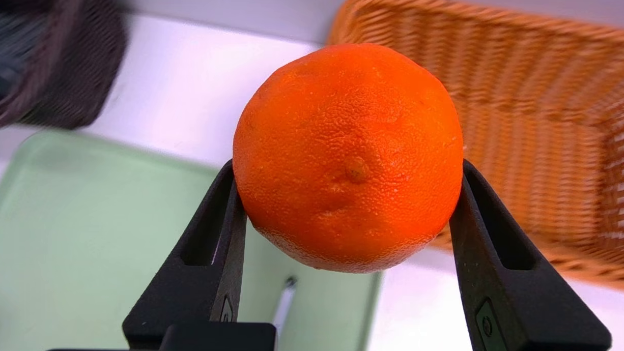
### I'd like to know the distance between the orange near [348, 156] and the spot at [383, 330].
24.8 centimetres.

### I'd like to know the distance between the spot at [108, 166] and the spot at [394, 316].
31.3 centimetres.

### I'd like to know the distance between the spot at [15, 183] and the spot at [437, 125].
41.9 centimetres.

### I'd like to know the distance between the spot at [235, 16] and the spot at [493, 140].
29.8 centimetres.

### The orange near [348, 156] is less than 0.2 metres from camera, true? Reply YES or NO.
YES.

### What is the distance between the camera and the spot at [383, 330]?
27.9 centimetres.

